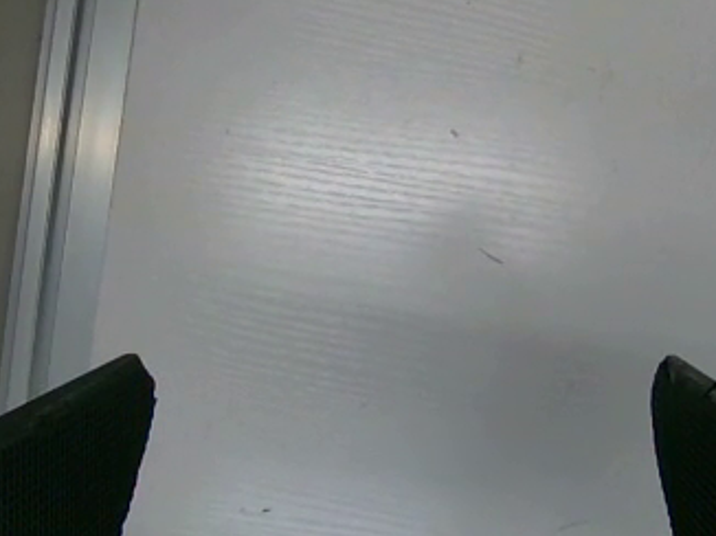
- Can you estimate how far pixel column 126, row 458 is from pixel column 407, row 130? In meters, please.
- 0.271 m
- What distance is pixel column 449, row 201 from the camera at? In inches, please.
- 15.3 in
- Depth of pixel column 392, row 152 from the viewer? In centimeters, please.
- 39.0 cm
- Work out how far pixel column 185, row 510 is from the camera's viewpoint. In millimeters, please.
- 408 mm
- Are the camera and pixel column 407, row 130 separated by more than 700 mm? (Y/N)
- N
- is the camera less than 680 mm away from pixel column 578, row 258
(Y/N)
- Y
